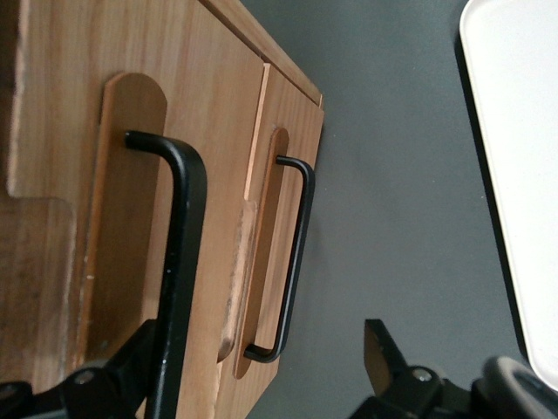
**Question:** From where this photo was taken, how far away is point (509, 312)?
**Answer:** Around 328 mm

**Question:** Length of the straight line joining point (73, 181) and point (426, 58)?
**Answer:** Around 344 mm

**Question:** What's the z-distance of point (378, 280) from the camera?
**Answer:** Around 373 mm

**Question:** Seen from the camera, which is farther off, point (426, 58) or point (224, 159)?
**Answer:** Point (426, 58)

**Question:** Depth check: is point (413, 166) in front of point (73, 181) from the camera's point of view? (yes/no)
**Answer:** No

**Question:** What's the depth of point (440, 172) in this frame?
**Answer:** Around 342 mm

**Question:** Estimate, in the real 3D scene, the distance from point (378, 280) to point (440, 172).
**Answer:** Around 133 mm

